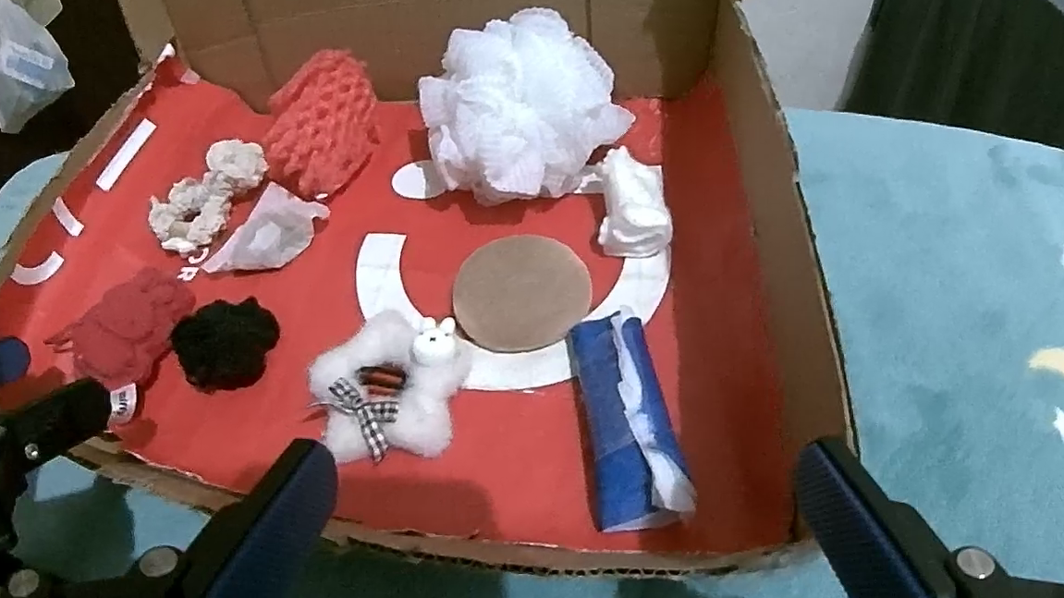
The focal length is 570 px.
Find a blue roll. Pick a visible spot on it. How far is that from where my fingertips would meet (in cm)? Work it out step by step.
Where the fingertips would meet: at (569, 437), depth ~ 12.9 cm
Blue roll: at (628, 422), depth ~ 17.2 cm
Forward = object depth - fingertip depth = 17.2 - 12.9 = 4.3 cm
Right of the fingertips ~ 1.8 cm
Down from the fingertips ~ 0.7 cm
Distance = sqrt(forward**2 + right**2 + down**2) = sqrt(4.3**2 + 1.8**2 + 0.7**2) = 4.7 cm
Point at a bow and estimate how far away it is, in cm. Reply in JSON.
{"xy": [387, 390], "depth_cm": 18.8}
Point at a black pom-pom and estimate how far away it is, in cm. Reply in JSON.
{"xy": [225, 342], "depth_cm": 18.4}
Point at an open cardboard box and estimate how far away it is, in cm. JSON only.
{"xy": [795, 232], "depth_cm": 15.3}
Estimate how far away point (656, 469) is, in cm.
15.8
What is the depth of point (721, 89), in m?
0.271
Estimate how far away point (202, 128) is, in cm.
30.4
